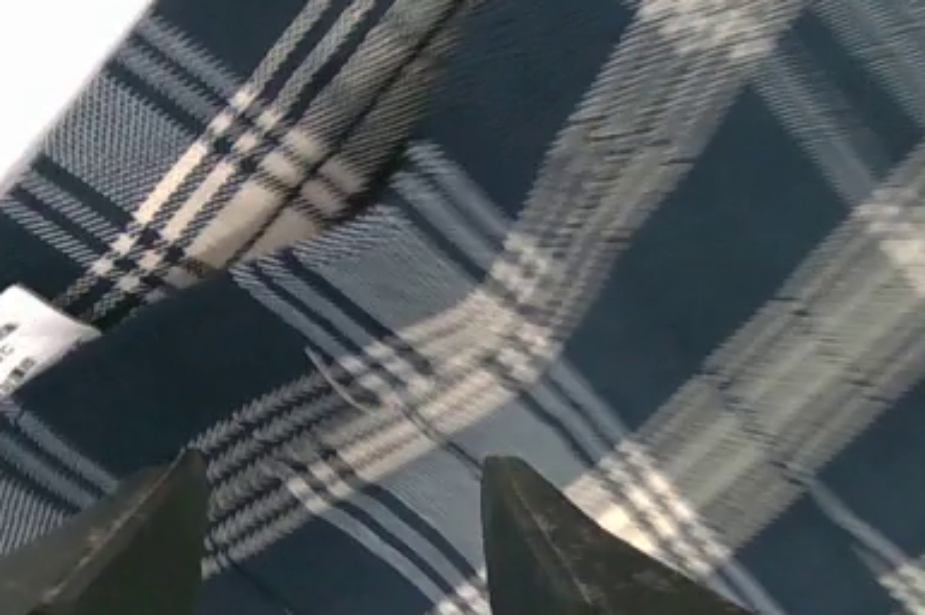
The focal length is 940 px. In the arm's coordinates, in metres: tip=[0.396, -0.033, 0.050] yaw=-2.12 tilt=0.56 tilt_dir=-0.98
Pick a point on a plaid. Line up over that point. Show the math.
Plaid: at (719, 200)
Going straight down, the gripper lands at: (312, 414)
Offset right in the picture ~ 0.083 m
Offset up in the picture ~ 0.032 m
Picture right, in the arm's axes = (cos(yaw), sin(yaw)) = (cos(-2.12), sin(-2.12)) = (-0.522, -0.853)
Picture up, in the arm's axes = (-sin(yaw), cos(yaw)) = (0.853, -0.522)
Move = offset right * picture right + offset up * picture up = 0.083 * (-0.522, -0.853) + 0.032 * (0.853, -0.522) = (-0.016, -0.088) m
Goal = tip + move = (0.396, -0.033) + (-0.016, -0.088) = (0.380, -0.121) m
Length of the move = sqrt((-0.016)**2 + (-0.088)**2) = 0.089 m
Lined up to begin with (within 0.02 m)? 0.089 >= 0.02, so no
